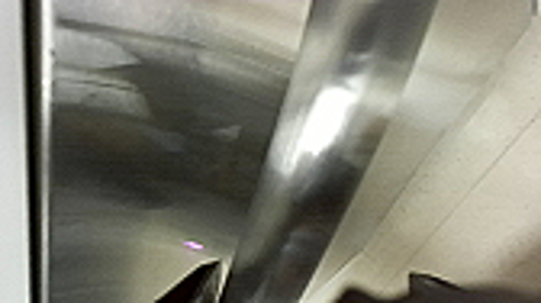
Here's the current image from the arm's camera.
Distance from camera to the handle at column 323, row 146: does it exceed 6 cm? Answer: yes
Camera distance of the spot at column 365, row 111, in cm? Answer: roughly 10.1 cm
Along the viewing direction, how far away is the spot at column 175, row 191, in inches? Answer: roughly 7.0 in
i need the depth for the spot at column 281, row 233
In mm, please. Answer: roughly 116 mm
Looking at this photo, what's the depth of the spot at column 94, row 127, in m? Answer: roughly 0.126 m
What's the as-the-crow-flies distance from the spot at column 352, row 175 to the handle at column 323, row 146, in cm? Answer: roughly 1.7 cm
